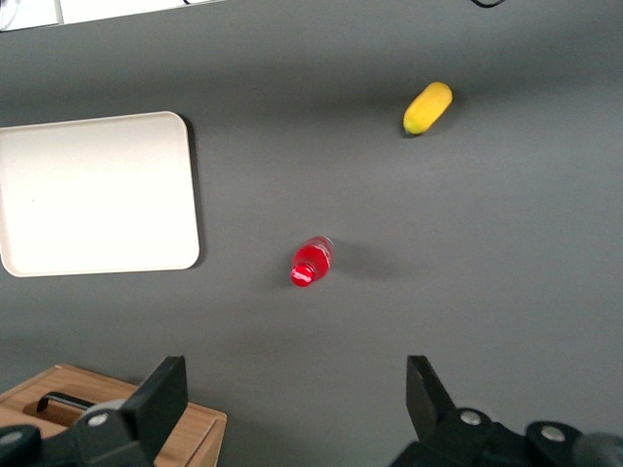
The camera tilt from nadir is 9 deg.
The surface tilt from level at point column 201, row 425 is 84 deg.
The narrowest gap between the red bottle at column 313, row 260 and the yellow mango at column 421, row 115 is 20.1 centimetres.
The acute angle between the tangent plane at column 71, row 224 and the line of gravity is 90 deg.
